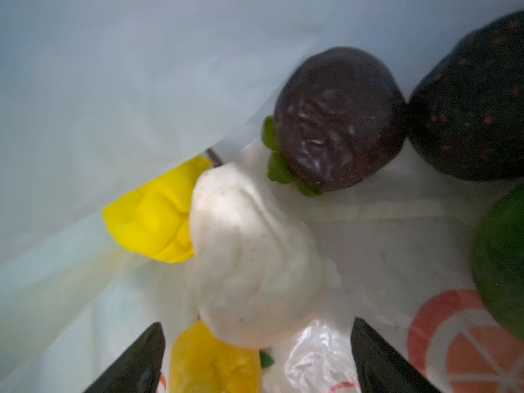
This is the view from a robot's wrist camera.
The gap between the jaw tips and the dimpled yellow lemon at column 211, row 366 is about 42 mm.
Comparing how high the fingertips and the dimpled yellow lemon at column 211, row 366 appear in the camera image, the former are higher.
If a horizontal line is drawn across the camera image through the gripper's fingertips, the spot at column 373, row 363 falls below it.
